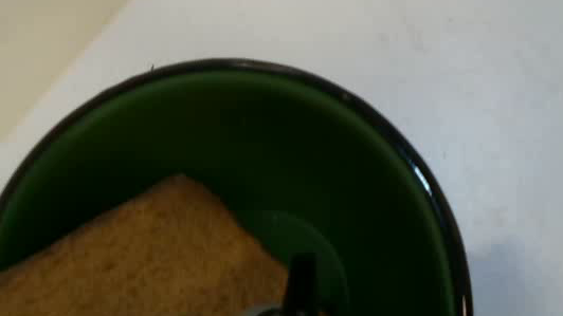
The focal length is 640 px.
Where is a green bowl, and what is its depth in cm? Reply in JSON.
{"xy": [315, 174], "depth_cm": 22.7}
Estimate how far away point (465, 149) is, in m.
0.242
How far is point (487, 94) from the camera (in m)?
0.245
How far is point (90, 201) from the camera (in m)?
0.220
